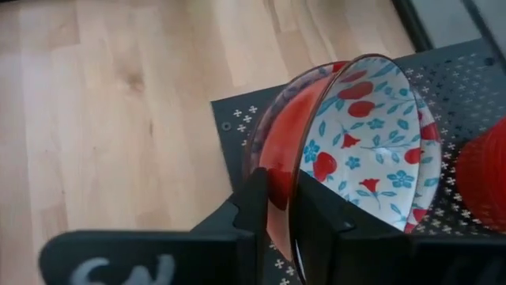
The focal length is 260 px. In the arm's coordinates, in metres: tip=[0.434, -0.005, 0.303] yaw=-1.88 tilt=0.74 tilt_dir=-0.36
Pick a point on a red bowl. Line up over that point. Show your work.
Red bowl: pixel (278, 150)
Going straight down, the gripper lands at: (276, 185)
Gap right in the picture: about 0.000 m
Gap up in the picture: about 0.013 m
Picture right, in the arm's axes = (cos(yaw), sin(yaw)) = (cos(-1.88), sin(-1.88)) = (-0.304, -0.953)
Picture up, in the arm's axes = (-sin(yaw), cos(yaw)) = (0.953, -0.304)
Move = gap right * picture right + gap up * picture up = 0.000 * (-0.304, -0.953) + 0.013 * (0.953, -0.304) = (0.012, -0.004) m
Goal = tip + move = (0.434, -0.005) + (0.012, -0.004) = (0.446, -0.009) m
Length of the move = sqrt(0.012^2 + (-0.004)^2) = 0.013 m
Lined up to begin with (within 0.02 m)? 0.013 < 0.02, so yes
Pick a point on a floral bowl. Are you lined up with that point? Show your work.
Floral bowl: pixel (370, 135)
Going straight down, the gripper lands at: (276, 185)
Gap right in the picture: about 0.069 m
Gap up in the picture: about 0.043 m
Picture right, in the arm's axes = (cos(yaw), sin(yaw)) = (cos(-1.88), sin(-1.88)) = (-0.304, -0.953)
Picture up, in the arm's axes = (-sin(yaw), cos(yaw)) = (0.953, -0.304)
Move = gap right * picture right + gap up * picture up = 0.069 * (-0.304, -0.953) + 0.043 * (0.953, -0.304) = (0.020, -0.079) m
Goal = tip + move = (0.434, -0.005) + (0.020, -0.079) = (0.454, -0.084) m
Length of the move = sqrt(0.020^2 + (-0.079)^2) = 0.081 m
Lined up (within 0.02 m)? 0.081 >= 0.02, so no
